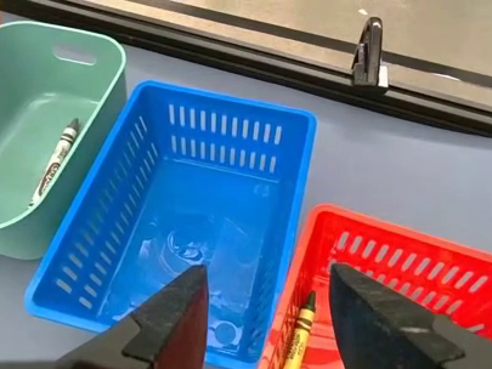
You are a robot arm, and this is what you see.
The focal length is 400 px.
tool-frame planar end effector move to the red basket at pixel 475,287: 11.2 centimeters right, 4.8 centimeters down.
tool tip to the blue basket at pixel 186,202: 16.5 centimeters.
forward gap from fingertips along the gripper's pointing direction to the red basket at pixel 475,287: 8.0 centimeters.
